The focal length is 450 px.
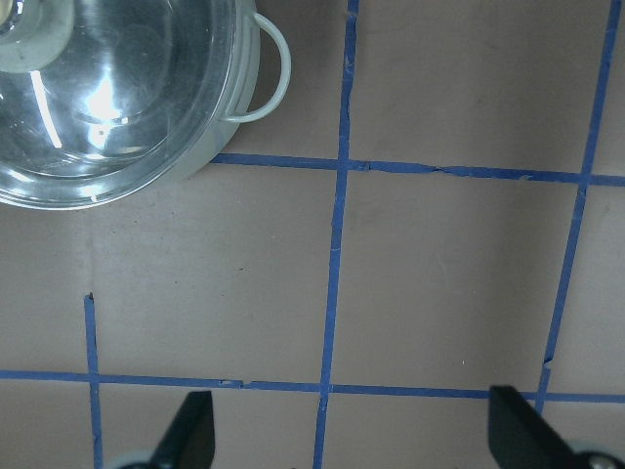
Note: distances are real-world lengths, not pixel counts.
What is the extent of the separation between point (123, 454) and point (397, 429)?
305 millimetres

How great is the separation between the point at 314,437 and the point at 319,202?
261 mm

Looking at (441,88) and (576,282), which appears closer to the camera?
(441,88)

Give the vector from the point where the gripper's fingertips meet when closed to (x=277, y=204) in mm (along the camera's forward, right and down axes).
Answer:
(279, -47, -87)

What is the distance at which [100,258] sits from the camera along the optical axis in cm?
44.9

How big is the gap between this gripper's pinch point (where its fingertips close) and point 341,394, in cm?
34.8

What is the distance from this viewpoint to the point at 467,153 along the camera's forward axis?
1.415 ft

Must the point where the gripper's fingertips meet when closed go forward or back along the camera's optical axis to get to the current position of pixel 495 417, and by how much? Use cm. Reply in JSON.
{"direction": "back", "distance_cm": 2.1}

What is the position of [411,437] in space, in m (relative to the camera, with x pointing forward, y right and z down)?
(0.502, 0.107, 0.224)

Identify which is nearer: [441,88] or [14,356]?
[441,88]

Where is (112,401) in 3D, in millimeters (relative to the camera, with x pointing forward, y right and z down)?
(485, -216, 178)

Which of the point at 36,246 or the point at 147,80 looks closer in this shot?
the point at 147,80

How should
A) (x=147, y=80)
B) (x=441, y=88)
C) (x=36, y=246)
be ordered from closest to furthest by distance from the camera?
(x=147, y=80)
(x=441, y=88)
(x=36, y=246)

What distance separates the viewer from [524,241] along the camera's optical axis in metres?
0.453

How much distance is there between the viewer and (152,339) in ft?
1.542

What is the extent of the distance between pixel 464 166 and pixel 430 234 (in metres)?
0.072

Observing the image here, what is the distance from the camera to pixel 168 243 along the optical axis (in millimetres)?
447

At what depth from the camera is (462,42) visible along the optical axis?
0.408m

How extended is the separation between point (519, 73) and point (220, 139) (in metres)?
0.278

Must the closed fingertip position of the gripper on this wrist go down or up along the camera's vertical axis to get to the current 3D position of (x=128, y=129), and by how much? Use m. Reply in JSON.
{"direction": "up", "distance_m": 0.141}

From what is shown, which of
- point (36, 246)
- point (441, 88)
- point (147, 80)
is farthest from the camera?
point (36, 246)

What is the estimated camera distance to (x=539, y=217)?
1.467 feet

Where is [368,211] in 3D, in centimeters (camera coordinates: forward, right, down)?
(44.3, 5.3, -2.2)

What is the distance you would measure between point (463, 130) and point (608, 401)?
13.55 inches

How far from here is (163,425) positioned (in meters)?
0.493

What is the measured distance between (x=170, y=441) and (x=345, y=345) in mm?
373

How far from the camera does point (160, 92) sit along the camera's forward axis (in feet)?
1.203
